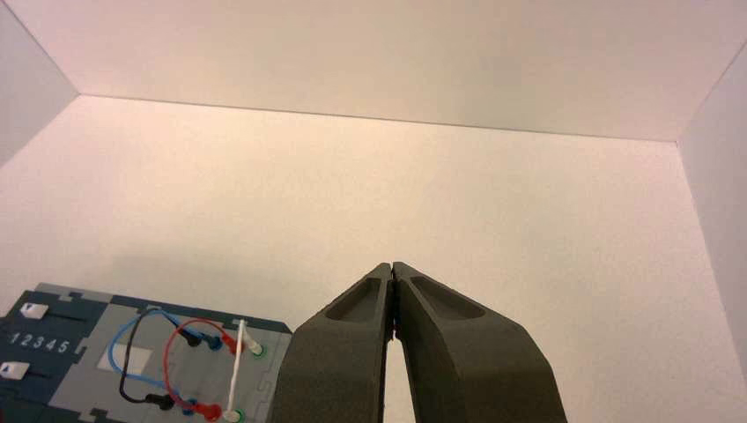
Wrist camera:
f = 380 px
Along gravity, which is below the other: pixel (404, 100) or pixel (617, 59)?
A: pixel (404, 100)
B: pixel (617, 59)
A
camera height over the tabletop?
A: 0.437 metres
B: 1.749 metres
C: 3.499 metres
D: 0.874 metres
A
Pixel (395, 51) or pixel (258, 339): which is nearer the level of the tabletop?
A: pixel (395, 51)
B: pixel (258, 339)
B
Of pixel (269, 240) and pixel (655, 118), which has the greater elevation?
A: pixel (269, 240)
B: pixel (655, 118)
B
